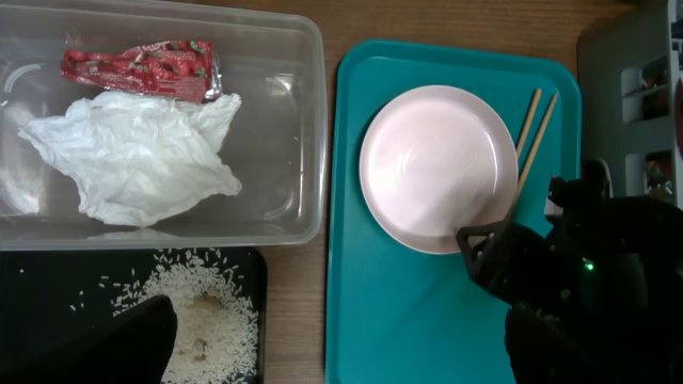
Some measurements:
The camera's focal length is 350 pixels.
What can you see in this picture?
A robot gripper reaches over a teal tray holding a pale pink plate and wooden chopsticks, next to a clear bin with a red wrapper and crumpled white paper and a black tray scattered with white grains.
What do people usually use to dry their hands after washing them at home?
A hand towel
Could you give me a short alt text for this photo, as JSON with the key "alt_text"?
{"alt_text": "Overhead view of a pink plate and chopsticks on a teal tray, beside a clear bin with a red wrapper and crumpled white paper, and a black tray of rice-like grains"}
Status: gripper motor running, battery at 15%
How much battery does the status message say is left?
The battery is at 15%.
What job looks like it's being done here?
It looks like a gripper is clearing up a tray after a meal, with the rubbish going into a clear bin.
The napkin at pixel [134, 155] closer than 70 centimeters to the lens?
Yes.
